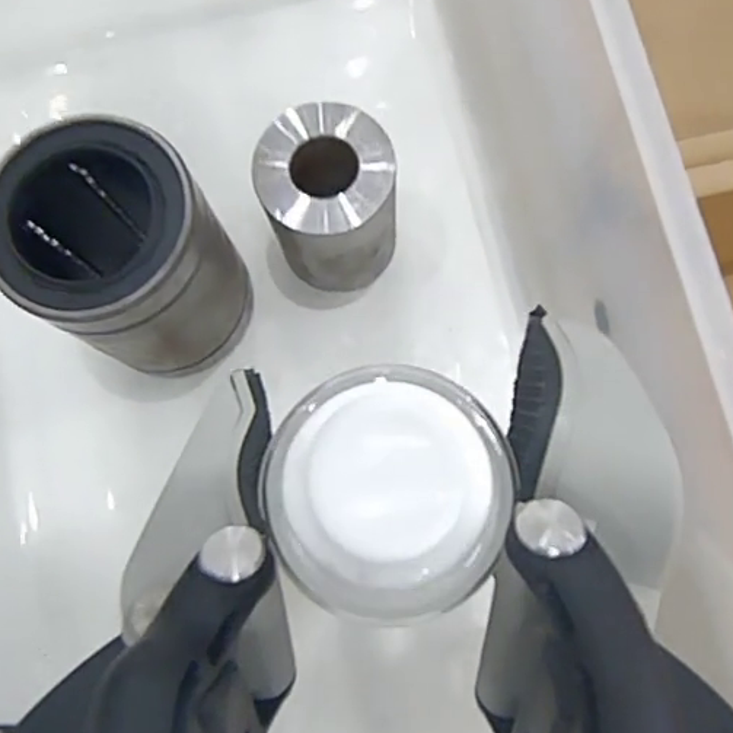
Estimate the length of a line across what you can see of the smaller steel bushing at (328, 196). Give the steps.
Actual span ≈ 3.6 cm
Edges: (258, 196), (395, 196)
Span in pixels = 395 - 258 = 137 px
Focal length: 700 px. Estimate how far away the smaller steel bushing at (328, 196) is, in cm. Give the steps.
Depth = focal length × actual span / span in pixels = 700 × 3.6 / 137 = 18.4 cm
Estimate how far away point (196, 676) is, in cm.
7.4
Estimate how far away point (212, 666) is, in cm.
7.7
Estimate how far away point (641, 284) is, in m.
0.15
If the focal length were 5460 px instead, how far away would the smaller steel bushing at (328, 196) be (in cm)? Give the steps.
Depth = focal length × actual span / span in pixels = 5460 × 3.6 / 137 = 143.5 cm
